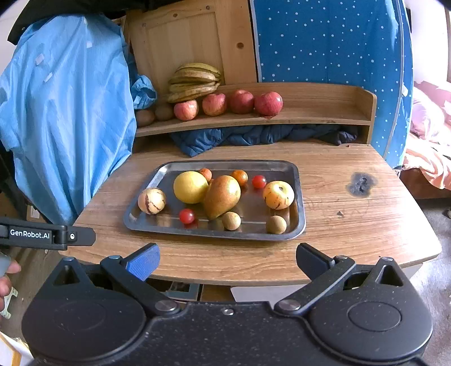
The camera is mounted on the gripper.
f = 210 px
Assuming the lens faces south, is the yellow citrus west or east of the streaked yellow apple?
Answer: East
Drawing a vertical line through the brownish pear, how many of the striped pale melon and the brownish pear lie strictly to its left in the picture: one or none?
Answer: One
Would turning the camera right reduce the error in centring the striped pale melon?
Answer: No
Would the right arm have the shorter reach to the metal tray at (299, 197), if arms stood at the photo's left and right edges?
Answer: Yes
